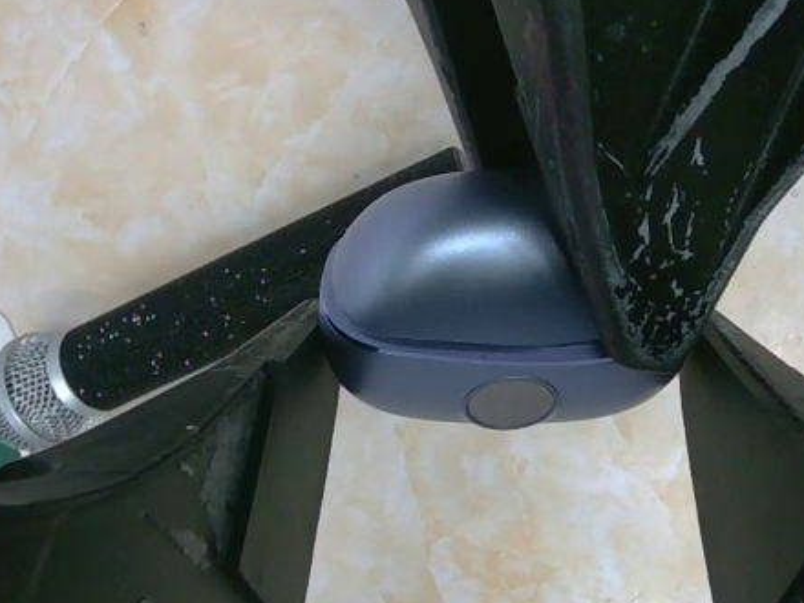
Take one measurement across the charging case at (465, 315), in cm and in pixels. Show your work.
Actual size ≈ 4.6 cm
Endpoints: (381, 198), (542, 422)
Size in the image = √((542 - 381)² + (422 - 198)²) = 276 px
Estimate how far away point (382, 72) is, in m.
0.349
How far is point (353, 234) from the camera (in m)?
0.124
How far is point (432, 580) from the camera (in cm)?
33.1
